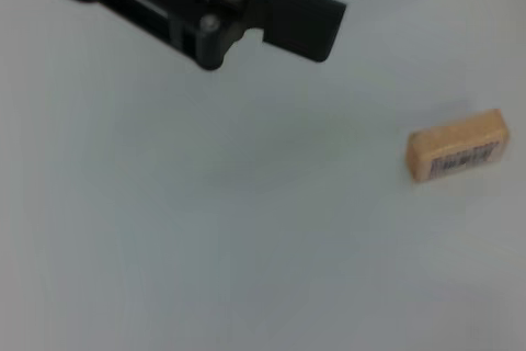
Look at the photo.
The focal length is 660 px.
the eraser at x=438, y=151 actual length	3 centimetres
depth of the eraser at x=438, y=151	22 centimetres
